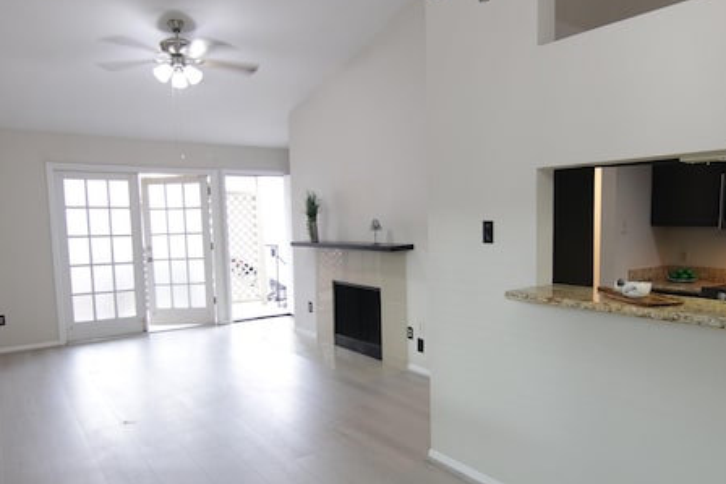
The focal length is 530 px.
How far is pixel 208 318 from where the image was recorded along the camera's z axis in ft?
23.4

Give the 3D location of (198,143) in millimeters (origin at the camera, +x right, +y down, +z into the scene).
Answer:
(-2124, -1263, 6939)

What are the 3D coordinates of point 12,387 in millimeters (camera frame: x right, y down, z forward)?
(-2987, 1250, 4473)

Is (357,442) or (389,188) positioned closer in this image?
(357,442)

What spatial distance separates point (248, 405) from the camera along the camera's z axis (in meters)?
3.86

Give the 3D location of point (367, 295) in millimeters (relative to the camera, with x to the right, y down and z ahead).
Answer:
(42, 542, 5227)

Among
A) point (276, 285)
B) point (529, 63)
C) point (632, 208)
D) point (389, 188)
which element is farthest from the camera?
point (276, 285)

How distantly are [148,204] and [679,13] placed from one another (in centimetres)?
642

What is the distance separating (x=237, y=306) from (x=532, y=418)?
22.5ft

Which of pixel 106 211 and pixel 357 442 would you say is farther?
pixel 106 211

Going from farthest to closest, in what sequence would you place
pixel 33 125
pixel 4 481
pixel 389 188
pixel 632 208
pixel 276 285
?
pixel 276 285, pixel 33 125, pixel 389 188, pixel 632 208, pixel 4 481

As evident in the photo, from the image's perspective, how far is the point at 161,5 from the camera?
3839 mm

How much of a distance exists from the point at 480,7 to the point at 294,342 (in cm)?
432

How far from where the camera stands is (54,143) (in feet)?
19.8

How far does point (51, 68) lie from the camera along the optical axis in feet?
15.4

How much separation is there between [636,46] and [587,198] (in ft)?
2.50

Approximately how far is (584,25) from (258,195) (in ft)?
21.8

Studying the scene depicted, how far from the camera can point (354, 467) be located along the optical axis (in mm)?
2820

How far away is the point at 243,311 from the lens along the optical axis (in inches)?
319

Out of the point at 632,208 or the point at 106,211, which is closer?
the point at 632,208

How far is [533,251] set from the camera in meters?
2.33

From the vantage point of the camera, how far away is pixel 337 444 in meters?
3.12

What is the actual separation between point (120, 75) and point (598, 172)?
14.3 ft
